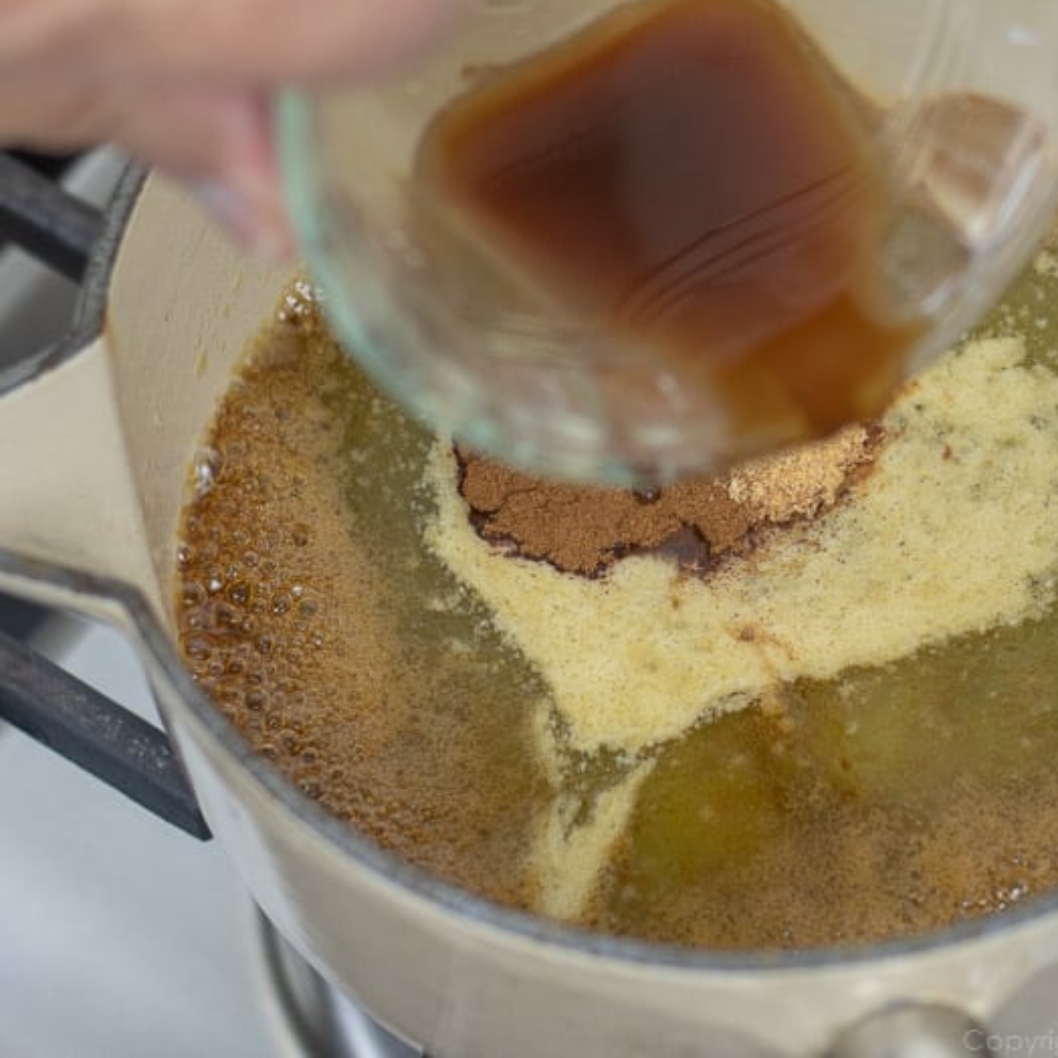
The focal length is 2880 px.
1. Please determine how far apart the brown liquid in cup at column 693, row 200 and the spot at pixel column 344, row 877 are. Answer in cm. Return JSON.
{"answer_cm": 8.8}
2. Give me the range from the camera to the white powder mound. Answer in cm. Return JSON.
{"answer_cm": 36.4}
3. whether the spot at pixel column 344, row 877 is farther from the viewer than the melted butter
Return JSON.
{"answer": false}
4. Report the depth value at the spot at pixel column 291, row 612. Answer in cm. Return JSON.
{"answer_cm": 36.6}
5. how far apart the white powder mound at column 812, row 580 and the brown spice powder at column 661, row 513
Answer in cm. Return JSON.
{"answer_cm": 2.2}
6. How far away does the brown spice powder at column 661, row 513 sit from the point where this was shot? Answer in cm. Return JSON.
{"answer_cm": 36.9}
